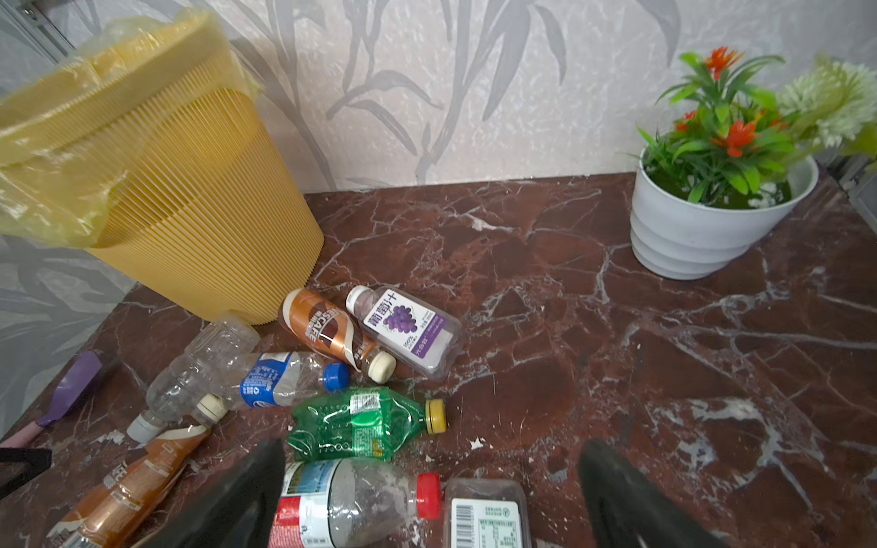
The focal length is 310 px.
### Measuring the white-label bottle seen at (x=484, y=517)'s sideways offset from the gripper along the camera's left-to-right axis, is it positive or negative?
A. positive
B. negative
A

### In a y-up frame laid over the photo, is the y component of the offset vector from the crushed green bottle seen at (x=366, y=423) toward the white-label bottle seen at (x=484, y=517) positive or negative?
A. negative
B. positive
A

